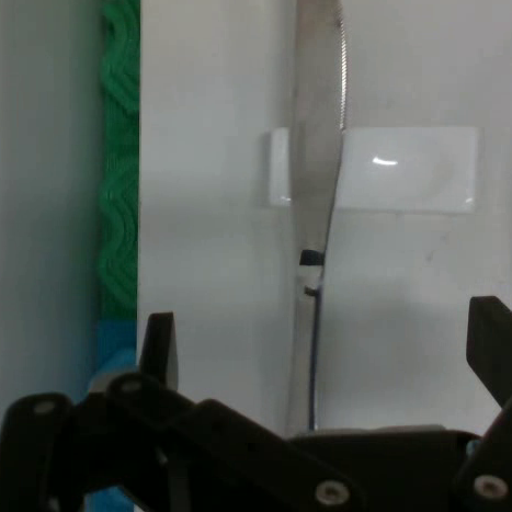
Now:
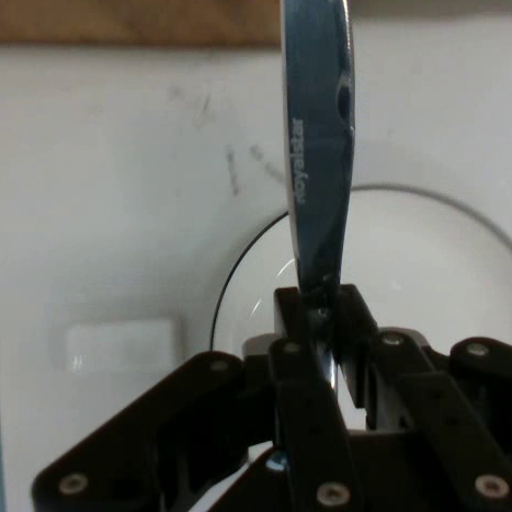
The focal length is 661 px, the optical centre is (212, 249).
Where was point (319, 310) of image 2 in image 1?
moved
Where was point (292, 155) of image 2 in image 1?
moved
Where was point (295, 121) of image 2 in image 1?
moved
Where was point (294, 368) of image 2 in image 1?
on the gripper
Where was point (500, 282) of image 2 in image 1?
out of view
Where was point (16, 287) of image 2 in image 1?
[189, 78]
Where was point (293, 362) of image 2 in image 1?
on the gripper
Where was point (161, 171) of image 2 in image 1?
out of view
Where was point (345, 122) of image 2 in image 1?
moved
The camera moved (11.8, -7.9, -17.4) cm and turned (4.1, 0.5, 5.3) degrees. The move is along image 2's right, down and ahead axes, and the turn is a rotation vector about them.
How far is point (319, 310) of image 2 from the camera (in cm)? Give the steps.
In image 1: it moved, so can't triangulate
Estimated depth ≈ 19.3 cm
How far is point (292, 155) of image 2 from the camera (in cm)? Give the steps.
In image 1: it moved, so can't triangulate
Estimated depth ≈ 17.2 cm
